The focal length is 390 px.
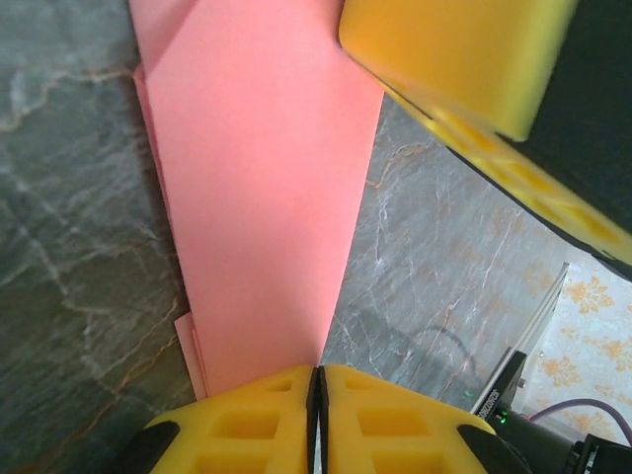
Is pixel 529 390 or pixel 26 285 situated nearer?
pixel 26 285

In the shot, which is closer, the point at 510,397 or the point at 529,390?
the point at 510,397

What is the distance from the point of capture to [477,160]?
0.069 metres

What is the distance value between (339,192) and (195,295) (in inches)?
1.43

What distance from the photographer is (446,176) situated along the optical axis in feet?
0.415

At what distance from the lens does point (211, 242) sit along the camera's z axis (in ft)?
0.200

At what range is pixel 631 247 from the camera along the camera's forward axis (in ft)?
0.164

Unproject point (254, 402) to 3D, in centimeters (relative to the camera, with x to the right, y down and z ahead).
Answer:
(-1.0, 3.0, 7.1)

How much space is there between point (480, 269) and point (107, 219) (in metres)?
0.182

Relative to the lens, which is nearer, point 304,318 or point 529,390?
point 304,318

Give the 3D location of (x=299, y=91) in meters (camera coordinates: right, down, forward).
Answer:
(-0.002, -0.024, 0.065)

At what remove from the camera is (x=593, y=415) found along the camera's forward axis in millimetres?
560

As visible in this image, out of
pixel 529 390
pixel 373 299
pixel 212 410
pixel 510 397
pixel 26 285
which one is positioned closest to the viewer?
pixel 26 285

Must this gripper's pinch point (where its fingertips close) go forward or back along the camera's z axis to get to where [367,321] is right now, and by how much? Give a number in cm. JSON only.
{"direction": "forward", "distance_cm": 2.2}

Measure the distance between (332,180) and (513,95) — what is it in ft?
0.128

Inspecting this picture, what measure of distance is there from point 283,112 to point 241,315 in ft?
0.119

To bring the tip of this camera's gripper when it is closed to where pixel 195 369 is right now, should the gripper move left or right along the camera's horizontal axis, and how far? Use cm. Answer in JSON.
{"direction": "left", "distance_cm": 2.2}

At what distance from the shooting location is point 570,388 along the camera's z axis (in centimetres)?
58.6

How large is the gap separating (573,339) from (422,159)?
60.0cm

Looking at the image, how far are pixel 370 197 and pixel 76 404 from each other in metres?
0.071

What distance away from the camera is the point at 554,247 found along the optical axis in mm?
377

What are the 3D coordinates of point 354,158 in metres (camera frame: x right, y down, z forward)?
(0.009, -0.017, 0.082)

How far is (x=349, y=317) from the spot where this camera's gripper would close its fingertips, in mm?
20

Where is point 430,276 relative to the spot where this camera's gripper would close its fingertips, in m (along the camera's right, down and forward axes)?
(0.042, -0.021, 0.049)

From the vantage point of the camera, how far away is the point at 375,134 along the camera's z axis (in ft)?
0.291

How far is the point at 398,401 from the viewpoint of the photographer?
0.232 ft

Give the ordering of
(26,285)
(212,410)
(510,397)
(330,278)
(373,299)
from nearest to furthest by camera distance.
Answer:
1. (26,285)
2. (212,410)
3. (330,278)
4. (373,299)
5. (510,397)
